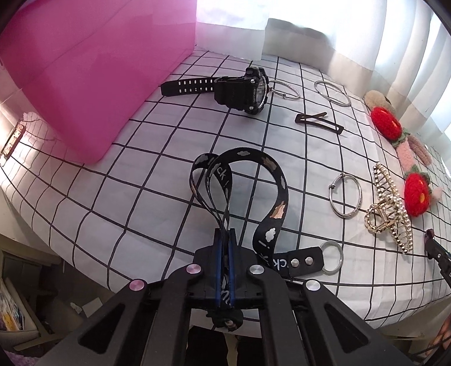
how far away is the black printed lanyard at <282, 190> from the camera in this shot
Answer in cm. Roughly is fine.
About 12 cm from the camera.

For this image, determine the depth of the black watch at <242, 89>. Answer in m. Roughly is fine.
Depth: 0.16 m.

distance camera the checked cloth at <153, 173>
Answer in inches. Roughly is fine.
6 in.

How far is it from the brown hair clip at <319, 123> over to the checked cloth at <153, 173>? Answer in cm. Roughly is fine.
That's roughly 20 cm.

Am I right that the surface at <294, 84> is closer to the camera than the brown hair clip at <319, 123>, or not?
No

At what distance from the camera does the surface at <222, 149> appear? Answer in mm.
Looks like 173 mm.

